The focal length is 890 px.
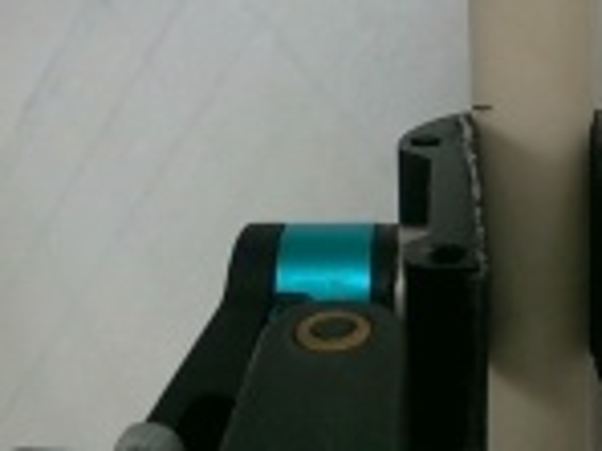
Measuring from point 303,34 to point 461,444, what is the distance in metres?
0.091

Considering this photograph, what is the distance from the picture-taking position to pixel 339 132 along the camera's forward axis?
14.2 centimetres

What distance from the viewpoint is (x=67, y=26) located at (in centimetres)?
19.7

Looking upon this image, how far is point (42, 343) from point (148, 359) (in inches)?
1.40

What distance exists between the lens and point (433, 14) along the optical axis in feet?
0.424

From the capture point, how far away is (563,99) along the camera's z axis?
0.083 meters

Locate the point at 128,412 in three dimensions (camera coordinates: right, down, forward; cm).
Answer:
(-3.1, 3.5, 17.6)

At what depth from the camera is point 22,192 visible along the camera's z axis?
206 mm

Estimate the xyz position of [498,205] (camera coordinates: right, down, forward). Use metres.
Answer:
(0.020, -0.002, 0.088)

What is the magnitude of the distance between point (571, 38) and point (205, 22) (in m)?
0.095

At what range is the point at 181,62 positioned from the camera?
0.169m

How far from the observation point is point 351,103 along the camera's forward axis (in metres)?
0.140

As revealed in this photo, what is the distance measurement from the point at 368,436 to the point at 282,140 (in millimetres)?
98

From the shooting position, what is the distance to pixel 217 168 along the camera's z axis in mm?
161

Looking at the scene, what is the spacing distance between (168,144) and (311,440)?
0.392ft

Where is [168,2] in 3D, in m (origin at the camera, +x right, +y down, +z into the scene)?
(-0.025, -0.043, 0.173)

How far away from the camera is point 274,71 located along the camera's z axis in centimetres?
15.2
